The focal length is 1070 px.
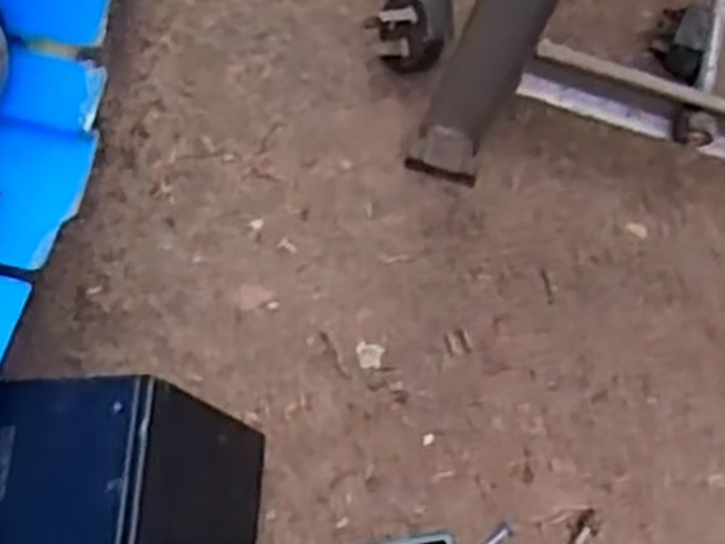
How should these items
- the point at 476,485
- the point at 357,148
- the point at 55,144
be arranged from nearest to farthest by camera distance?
the point at 55,144 → the point at 476,485 → the point at 357,148

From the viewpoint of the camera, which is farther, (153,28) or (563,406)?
(153,28)

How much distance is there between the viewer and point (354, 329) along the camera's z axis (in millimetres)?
490

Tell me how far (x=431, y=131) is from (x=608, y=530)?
20.0 cm

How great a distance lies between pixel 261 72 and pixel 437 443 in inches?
8.24

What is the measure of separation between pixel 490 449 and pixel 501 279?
0.082 m

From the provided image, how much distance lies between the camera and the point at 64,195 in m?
0.361

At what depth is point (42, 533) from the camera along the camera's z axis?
343mm

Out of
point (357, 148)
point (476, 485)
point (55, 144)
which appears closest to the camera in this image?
point (55, 144)

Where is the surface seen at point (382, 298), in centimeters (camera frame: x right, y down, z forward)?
(0.9, 1.2, 49.8)

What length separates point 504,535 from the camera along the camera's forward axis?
461 millimetres

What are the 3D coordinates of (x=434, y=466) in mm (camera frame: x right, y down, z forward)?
(31, 85, 468)

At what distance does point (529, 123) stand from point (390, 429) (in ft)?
0.569

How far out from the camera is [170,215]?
19.84 inches

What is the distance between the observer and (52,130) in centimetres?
35.9

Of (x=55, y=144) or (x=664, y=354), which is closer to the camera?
(x=55, y=144)

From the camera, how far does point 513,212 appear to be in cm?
51.7

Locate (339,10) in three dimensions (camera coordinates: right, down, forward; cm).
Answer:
(-1.2, -13.7, 56.2)

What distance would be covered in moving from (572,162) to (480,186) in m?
0.050

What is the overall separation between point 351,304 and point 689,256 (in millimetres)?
165

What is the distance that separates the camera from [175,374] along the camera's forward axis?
0.472m

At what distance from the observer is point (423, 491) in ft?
1.519

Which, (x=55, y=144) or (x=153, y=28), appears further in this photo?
(x=153, y=28)
